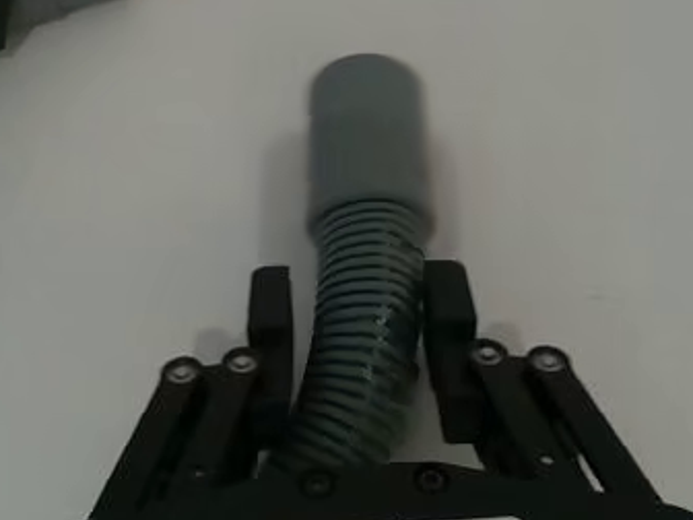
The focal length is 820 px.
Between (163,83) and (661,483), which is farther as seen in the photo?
(163,83)

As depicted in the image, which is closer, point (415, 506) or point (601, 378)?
point (415, 506)

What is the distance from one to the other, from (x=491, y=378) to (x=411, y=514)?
0.041 metres

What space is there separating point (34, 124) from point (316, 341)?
0.086 metres

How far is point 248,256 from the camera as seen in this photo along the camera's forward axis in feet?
0.541

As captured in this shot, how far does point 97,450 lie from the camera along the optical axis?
15.4 centimetres

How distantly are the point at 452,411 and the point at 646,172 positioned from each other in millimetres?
61

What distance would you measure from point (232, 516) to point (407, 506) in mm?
24

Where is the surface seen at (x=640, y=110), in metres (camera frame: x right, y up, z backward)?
(0.060, 0.031, -0.166)

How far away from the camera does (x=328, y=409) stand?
0.505 feet

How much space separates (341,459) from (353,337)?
0.023 m

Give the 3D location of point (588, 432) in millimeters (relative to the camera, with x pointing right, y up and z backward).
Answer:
(41, -29, -139)

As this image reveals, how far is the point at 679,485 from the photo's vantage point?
0.139 m

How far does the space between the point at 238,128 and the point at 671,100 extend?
0.091m

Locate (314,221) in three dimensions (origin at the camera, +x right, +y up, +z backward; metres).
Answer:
(-0.007, 0.008, -0.166)

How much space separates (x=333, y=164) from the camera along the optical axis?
167 mm

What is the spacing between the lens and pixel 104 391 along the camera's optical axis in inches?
6.22

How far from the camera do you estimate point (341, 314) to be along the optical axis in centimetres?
16.0

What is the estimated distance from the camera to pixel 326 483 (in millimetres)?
118

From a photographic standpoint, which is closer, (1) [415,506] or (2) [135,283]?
(1) [415,506]

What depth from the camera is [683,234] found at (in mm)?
155
